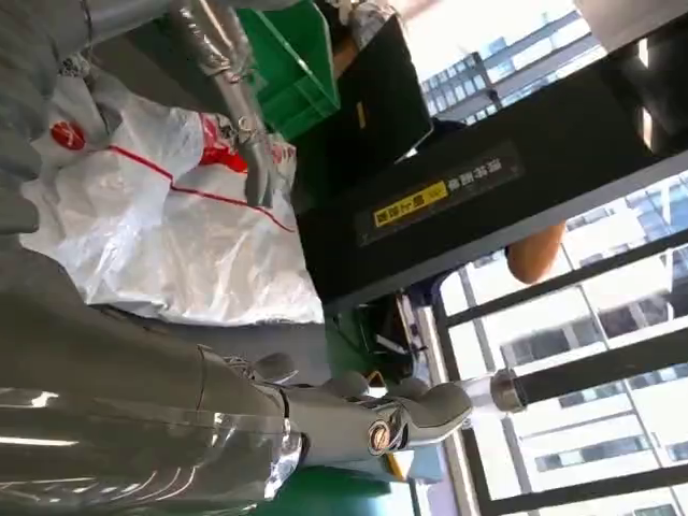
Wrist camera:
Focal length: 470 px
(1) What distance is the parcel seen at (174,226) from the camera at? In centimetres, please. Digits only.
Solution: 36.5
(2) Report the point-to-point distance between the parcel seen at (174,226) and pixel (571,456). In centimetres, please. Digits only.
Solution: 336.0
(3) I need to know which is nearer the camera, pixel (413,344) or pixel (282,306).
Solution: pixel (282,306)
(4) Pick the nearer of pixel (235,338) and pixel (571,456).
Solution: pixel (235,338)
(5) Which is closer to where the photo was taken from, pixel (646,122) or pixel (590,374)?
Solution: pixel (646,122)
